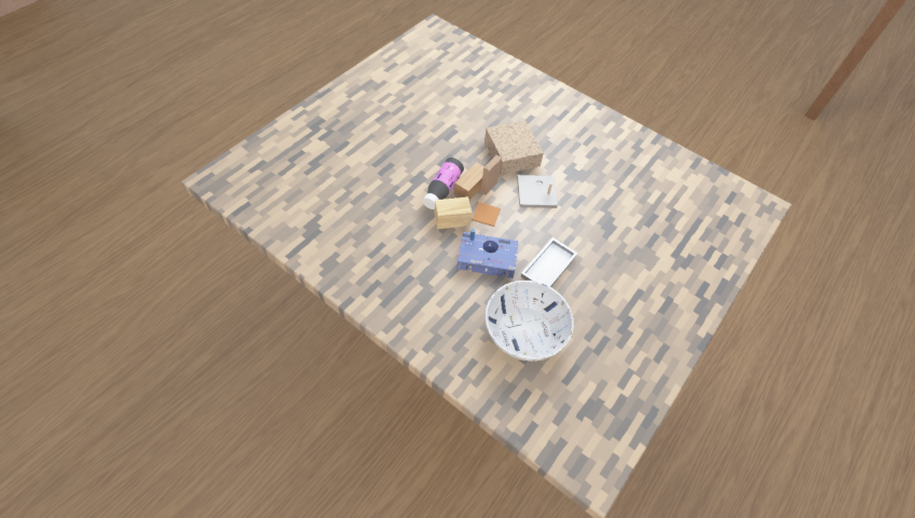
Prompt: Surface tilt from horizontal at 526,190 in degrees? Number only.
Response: 0

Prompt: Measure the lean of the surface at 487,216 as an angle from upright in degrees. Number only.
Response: 89

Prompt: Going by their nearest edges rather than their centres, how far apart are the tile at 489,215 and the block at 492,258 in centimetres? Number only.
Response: 4.4

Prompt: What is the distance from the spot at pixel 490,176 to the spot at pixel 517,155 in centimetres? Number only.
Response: 9.1

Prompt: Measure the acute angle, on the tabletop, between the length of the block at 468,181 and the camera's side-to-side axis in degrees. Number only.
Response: 53

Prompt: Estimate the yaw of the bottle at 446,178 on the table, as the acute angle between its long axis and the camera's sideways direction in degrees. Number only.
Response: 65

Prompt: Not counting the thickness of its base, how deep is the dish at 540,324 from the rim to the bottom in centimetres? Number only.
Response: 4.7

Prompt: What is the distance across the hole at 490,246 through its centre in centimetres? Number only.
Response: 2.9

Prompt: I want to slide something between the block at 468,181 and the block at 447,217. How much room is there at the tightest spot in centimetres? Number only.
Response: 2.0

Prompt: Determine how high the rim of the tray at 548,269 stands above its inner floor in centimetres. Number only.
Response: 0.9

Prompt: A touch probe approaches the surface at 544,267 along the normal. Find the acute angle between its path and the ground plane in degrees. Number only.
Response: 90

